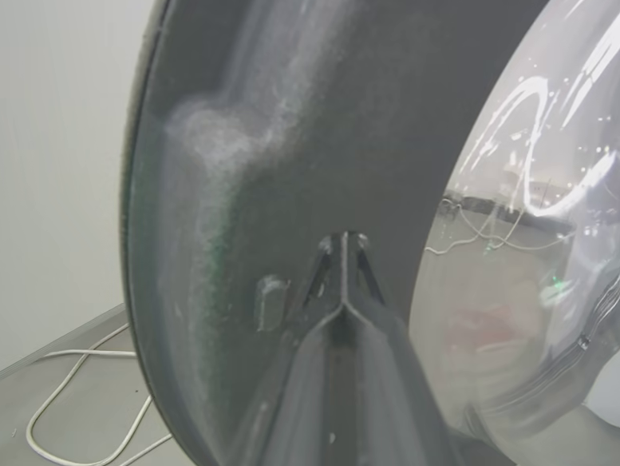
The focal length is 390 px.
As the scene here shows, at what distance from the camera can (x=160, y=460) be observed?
2.169 ft

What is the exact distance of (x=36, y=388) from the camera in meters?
0.84

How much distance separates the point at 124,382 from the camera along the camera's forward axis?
31.63 inches

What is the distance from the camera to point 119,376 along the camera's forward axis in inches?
31.88

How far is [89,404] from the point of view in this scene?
2.581ft
